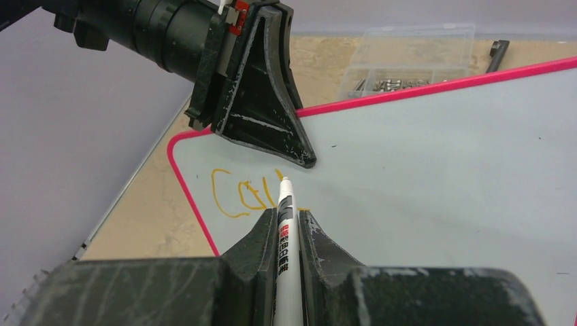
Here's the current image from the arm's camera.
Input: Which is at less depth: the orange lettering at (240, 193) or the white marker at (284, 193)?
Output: The white marker
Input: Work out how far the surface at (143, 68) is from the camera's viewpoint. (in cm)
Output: 67.2 cm
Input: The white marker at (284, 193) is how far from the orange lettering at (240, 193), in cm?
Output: 13.8 cm
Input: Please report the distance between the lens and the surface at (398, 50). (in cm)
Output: 57.1 cm
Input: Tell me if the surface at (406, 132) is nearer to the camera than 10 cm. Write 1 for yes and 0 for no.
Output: 0
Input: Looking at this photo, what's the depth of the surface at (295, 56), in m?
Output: 0.670 m
